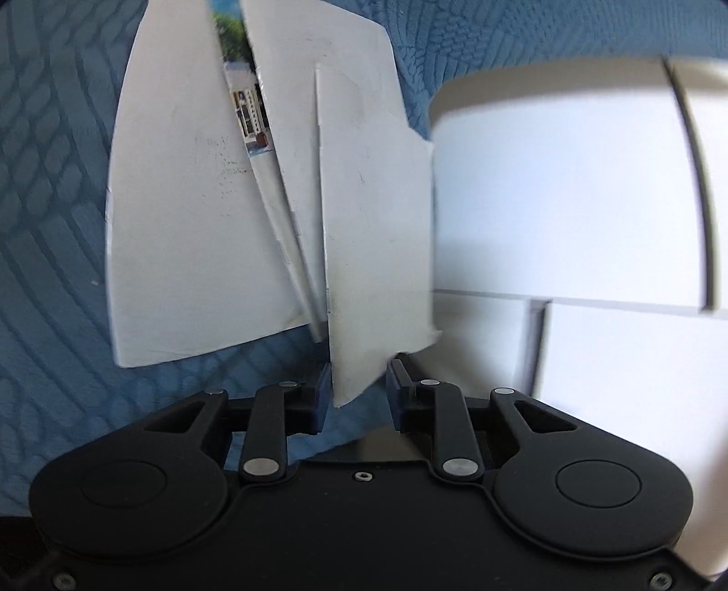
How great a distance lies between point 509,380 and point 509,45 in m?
0.365

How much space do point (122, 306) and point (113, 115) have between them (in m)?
0.064

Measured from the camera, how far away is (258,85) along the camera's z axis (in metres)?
0.123

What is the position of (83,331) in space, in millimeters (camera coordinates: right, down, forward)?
(-87, 13, 76)

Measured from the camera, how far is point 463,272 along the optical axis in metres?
0.389

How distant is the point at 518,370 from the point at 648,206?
248 mm

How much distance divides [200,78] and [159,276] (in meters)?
0.077

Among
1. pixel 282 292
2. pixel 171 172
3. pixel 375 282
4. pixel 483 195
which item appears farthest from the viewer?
pixel 483 195

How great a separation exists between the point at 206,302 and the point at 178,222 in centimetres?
3.1

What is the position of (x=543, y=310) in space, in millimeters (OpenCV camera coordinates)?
(197, 24, 337)

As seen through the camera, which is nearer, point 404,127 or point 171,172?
point 171,172

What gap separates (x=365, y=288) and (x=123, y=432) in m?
0.149

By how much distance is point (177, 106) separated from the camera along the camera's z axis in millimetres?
96

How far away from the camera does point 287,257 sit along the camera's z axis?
0.479 ft

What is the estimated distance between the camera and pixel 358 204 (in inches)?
7.31

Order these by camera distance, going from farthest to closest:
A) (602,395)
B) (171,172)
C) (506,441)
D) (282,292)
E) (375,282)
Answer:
(602,395) > (375,282) > (282,292) > (171,172) > (506,441)

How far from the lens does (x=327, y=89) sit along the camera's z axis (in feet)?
0.527

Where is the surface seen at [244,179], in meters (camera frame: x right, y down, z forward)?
(-0.048, -0.044, 0.125)

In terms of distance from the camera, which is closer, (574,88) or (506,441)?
(506,441)

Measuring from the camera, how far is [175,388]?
102 mm

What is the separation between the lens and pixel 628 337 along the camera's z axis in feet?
0.918

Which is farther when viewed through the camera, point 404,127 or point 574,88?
point 574,88

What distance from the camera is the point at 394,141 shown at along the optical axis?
218mm
